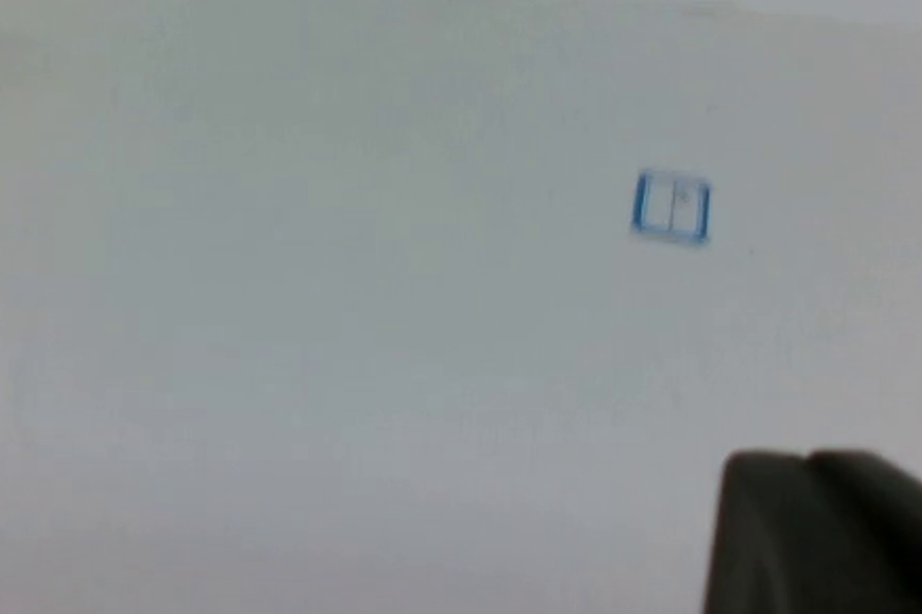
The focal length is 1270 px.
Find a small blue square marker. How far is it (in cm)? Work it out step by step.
Location: (671, 209)
Opposite edges: (636, 202), (707, 211)
Size in the image = √((707 − 636)² + (211 − 202)²) = 72 px
Physical size ≈ 2.6 cm
Distance = focal length × physical size ÷ size in the image = 1270 × 2.6 ÷ 72 = 45.9 cm
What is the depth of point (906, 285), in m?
0.44
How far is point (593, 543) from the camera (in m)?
0.35
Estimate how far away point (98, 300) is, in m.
0.42
